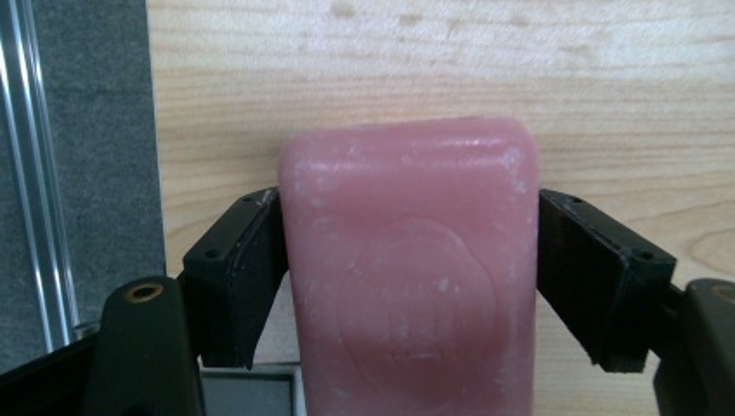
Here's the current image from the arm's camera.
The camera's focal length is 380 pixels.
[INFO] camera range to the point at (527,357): 7.1 centimeters.
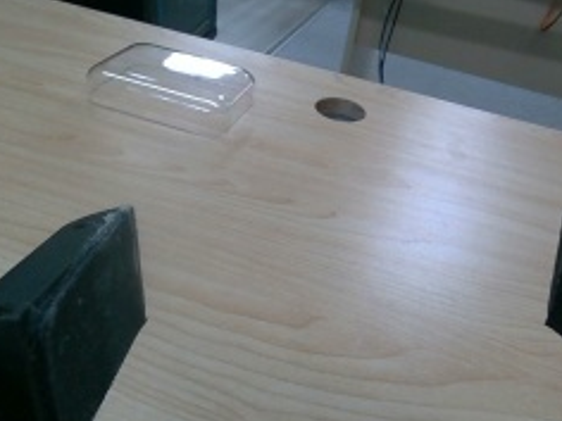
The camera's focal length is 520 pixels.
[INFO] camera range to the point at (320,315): 28.9 centimeters.
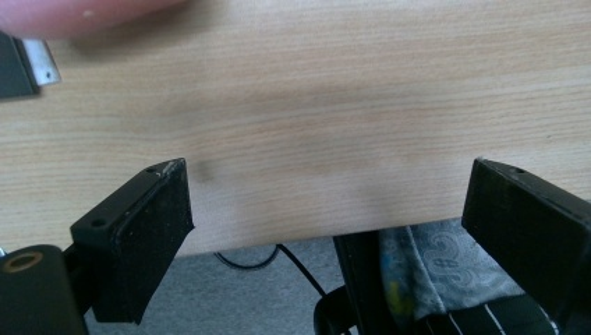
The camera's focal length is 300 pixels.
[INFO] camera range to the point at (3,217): 11.0 centimeters.
